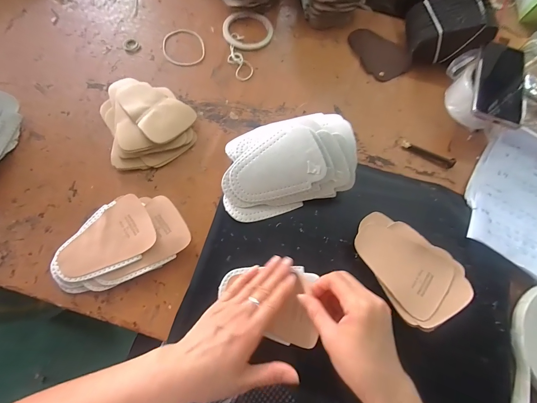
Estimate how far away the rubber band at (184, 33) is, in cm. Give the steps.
Opposite edges: (161, 48), (205, 48)
True size across the view ≈ 8.1 cm
Apparent size = 205 - 161 = 44 px
Focal length ≈ 290 px
Distance from the camera = focal length · true size / apparent size = 290 · 8.1 / 44 = 53.4 cm
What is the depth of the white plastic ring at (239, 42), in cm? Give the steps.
Opposite edges: (222, 31), (273, 31)
True size across the view ≈ 9.8 cm
Apparent size = 273 - 222 = 51 px
Distance from the camera = focal length · true size / apparent size = 290 · 9.8 / 51 = 55.7 cm
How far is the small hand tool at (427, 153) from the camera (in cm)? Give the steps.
Opposite edges: (400, 144), (454, 165)
True size across the view ≈ 9.5 cm
Apparent size = √((454 - 400)² + (165 - 144)²) = 58 px
Distance from the camera = focal length · true size / apparent size = 290 · 9.5 / 58 = 47.5 cm
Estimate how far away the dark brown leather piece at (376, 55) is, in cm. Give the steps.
Opposite edges: (347, 38), (410, 68)
True size across the view ≈ 13.3 cm
Apparent size = √((410 - 347)² + (68 - 38)²) = 70 px
Distance from the camera = focal length · true size / apparent size = 290 · 13.3 / 70 = 55.1 cm
